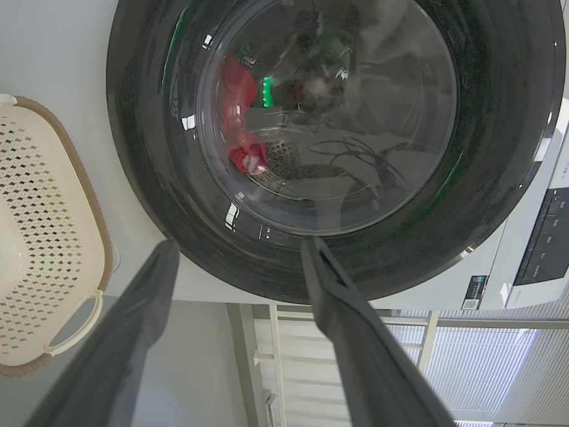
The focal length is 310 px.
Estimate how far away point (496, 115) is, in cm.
28.9
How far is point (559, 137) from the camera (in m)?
0.31
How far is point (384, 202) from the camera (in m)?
0.37
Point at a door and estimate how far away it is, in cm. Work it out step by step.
Location: (149, 98)
Edges: (114, 138), (541, 138)
Apparent span = 541 - 114 = 427 px
Physical span: about 43.4 cm
Depth = focal length * physical span / apparent span = 310 * 43.4 / 427 = 31.5 cm
